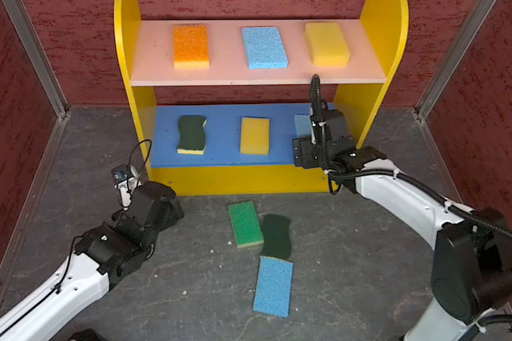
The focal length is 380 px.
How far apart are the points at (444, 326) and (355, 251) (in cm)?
37.9
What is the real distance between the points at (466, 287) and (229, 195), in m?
0.631
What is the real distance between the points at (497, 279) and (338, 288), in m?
0.435
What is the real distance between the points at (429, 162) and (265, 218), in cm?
52.9
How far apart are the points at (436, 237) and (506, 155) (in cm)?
59.3
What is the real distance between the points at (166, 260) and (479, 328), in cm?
63.5
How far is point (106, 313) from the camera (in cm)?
84.2
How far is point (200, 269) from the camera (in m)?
0.903
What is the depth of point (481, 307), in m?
0.474
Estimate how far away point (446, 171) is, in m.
1.150
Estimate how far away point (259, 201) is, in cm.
102.1
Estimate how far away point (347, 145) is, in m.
0.715
